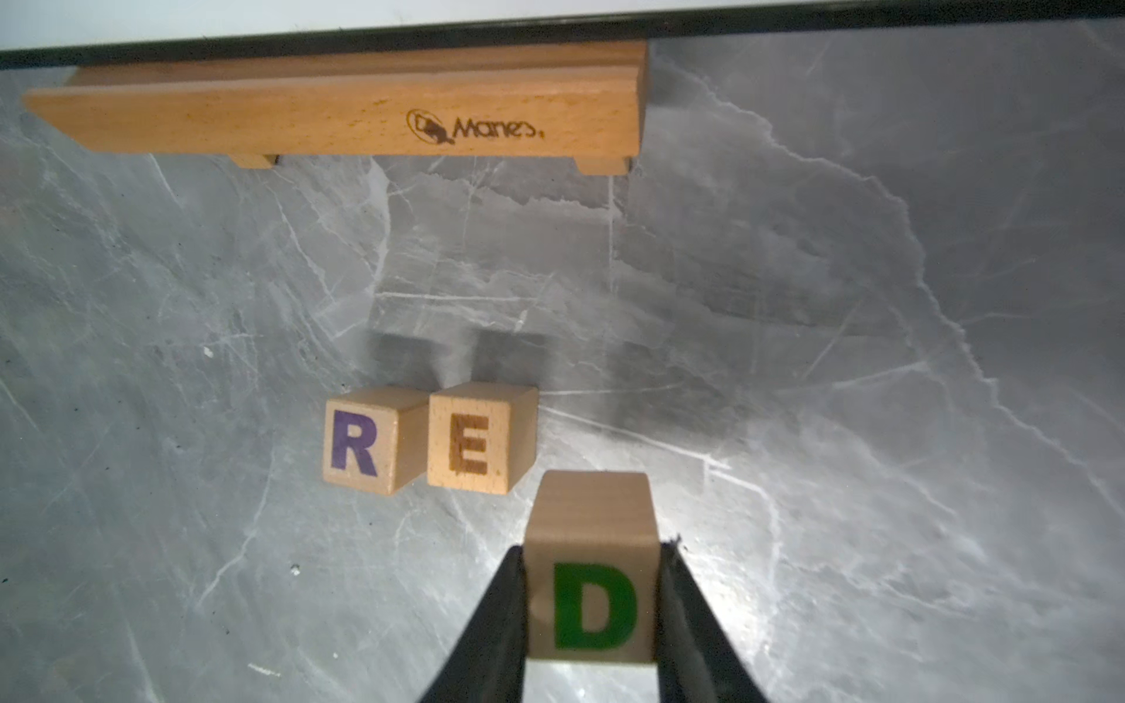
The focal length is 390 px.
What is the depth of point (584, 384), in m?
0.154
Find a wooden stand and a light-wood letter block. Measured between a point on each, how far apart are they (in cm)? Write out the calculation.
Wooden stand: pixel (552, 98), depth ~ 9.6 cm
Light-wood letter block: pixel (591, 540), depth ~ 7.9 cm
Offset in the image plane ~ 9.3 cm
Depth offset = 9.6 - 7.9 = 1.7 cm
Straight-line distance = sqrt(offset in the image plane**2 + depth offset**2) = sqrt(9.3**2 + 1.7**2) = 9.5 cm
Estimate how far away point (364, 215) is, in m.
0.169
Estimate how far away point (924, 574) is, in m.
0.136
